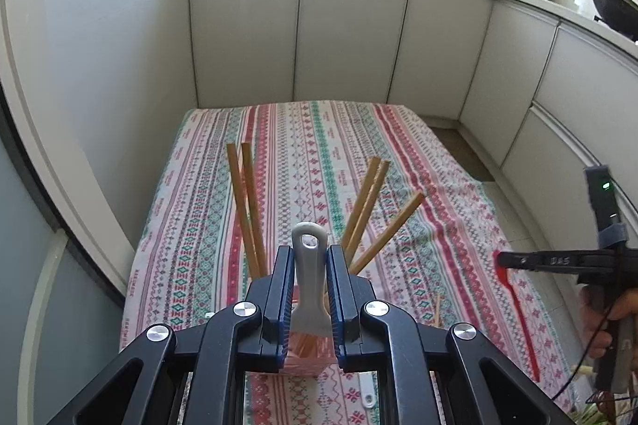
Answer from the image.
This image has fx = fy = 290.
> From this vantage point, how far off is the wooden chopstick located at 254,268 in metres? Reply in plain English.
Looks like 0.225 m.
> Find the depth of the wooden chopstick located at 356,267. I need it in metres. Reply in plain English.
About 0.215 m from the camera.
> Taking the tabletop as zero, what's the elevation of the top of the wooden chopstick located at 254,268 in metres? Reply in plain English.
Its top is 0.203 m up.
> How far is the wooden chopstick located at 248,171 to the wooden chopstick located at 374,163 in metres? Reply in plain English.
Roughly 0.095 m in a straight line.
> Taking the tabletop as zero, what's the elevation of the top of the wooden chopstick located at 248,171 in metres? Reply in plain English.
It reaches 0.204 m.
